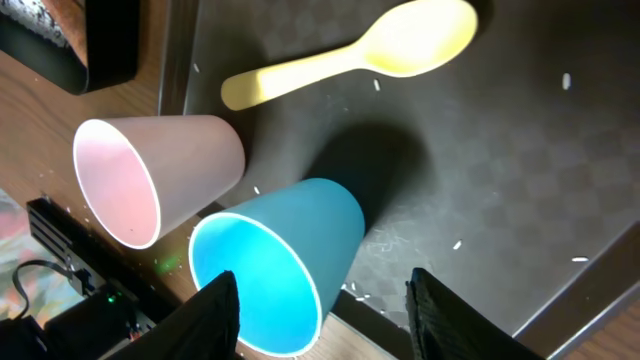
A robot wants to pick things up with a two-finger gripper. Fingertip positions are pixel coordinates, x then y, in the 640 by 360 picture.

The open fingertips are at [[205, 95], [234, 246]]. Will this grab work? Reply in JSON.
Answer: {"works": false, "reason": "slips"}

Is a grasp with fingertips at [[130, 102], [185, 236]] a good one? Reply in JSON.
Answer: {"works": true}

